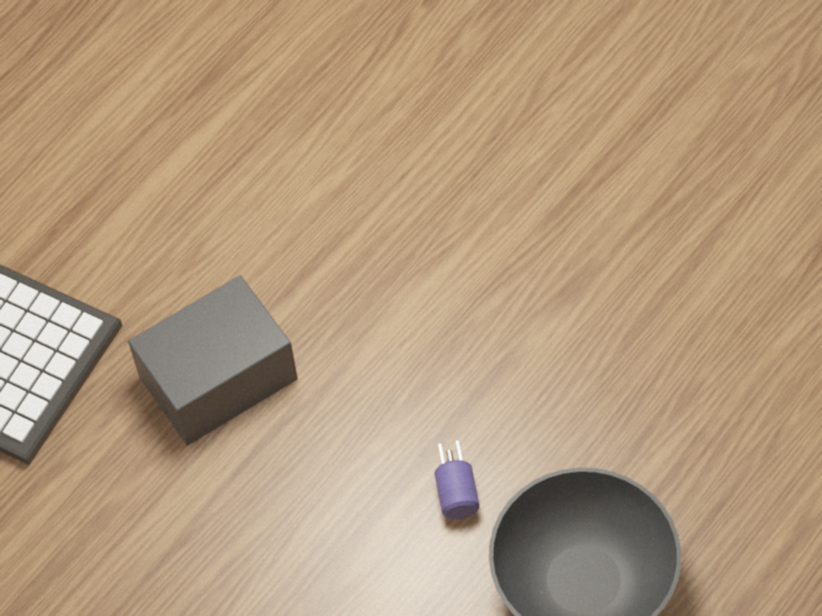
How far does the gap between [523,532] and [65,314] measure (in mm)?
384

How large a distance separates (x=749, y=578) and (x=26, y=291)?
575 millimetres

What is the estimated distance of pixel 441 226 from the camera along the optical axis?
1.80m

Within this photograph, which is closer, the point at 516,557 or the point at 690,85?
the point at 516,557

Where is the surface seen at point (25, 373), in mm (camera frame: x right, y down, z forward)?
(-283, 48, 1734)

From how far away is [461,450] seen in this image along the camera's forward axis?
170.5 cm

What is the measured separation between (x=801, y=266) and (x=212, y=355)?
17.53 inches

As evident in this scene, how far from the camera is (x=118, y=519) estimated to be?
5.546 ft

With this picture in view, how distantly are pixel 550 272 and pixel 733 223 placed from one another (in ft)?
0.47

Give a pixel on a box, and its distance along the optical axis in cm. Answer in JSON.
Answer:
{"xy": [213, 359], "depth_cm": 168.6}

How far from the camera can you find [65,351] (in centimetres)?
174.2

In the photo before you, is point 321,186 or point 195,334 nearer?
point 195,334

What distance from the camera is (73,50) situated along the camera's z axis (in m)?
1.90

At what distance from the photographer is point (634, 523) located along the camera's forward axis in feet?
5.41

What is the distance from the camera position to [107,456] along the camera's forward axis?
171.6 cm

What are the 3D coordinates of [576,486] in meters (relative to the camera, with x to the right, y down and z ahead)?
(0.116, 0.125, 1.650)

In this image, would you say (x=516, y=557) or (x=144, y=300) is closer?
(x=516, y=557)

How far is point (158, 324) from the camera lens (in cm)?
170.2
